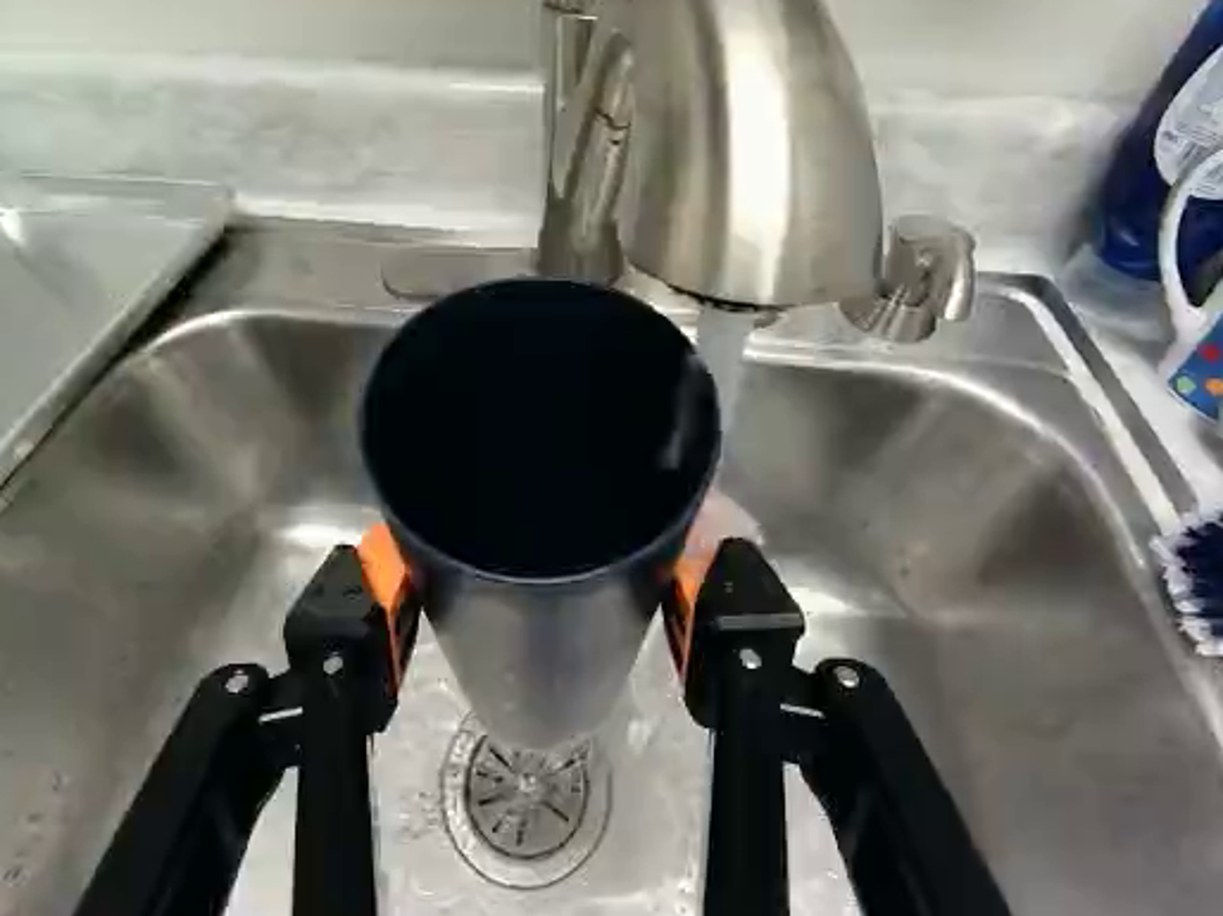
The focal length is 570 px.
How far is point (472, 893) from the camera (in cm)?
33.6
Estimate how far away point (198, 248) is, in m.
0.37
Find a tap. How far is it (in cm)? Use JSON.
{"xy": [753, 134], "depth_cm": 10.1}
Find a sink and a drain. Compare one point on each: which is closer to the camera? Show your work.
Sink: pixel (991, 467), depth ~ 29.4 cm
Drain: pixel (527, 798), depth ~ 36.5 cm
Depths: 29.4 < 36.5
Closer: sink
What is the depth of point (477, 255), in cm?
38.1
